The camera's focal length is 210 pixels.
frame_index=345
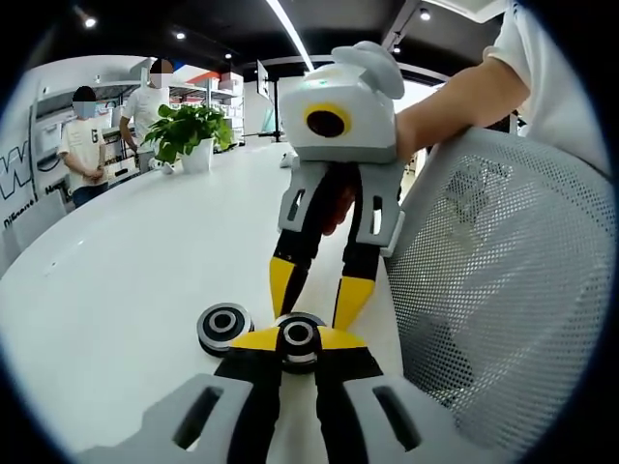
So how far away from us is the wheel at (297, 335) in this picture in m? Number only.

0.130

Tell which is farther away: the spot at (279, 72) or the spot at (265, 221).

spot at (279, 72)

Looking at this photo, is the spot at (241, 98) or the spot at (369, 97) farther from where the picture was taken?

spot at (241, 98)

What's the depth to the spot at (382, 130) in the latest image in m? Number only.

0.107

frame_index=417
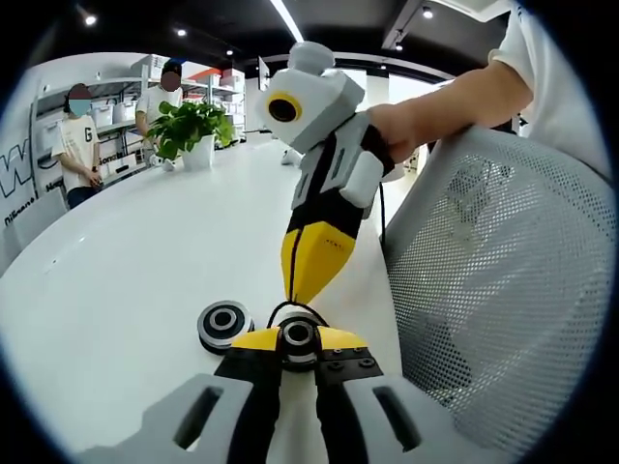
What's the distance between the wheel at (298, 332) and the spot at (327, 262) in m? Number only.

0.056

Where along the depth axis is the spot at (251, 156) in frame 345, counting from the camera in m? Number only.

0.966

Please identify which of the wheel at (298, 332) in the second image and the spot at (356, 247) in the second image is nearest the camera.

wheel at (298, 332) in the second image

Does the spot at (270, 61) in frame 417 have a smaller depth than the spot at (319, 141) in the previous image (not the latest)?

No.

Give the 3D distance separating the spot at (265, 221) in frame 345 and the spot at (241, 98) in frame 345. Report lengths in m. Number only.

5.234

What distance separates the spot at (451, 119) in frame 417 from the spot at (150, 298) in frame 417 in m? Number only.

0.375

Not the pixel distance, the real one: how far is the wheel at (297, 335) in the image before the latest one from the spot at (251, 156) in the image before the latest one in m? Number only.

0.998

